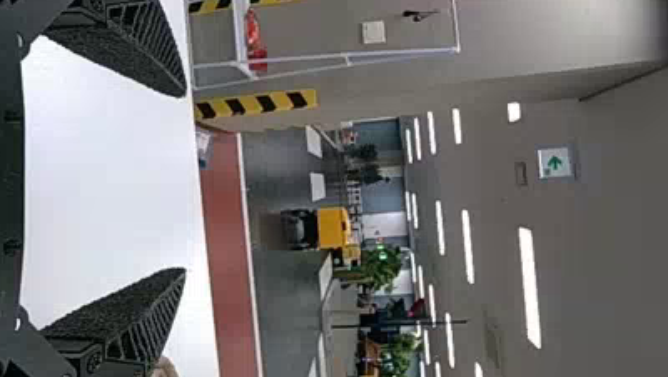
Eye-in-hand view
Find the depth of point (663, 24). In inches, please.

74.0 inches

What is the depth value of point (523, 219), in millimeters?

3973 millimeters

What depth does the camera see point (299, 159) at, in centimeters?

590.9 centimeters

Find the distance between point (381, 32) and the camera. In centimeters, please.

203.3 centimeters

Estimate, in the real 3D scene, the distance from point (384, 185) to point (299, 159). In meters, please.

4.417 meters

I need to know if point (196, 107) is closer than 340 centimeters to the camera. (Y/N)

Y

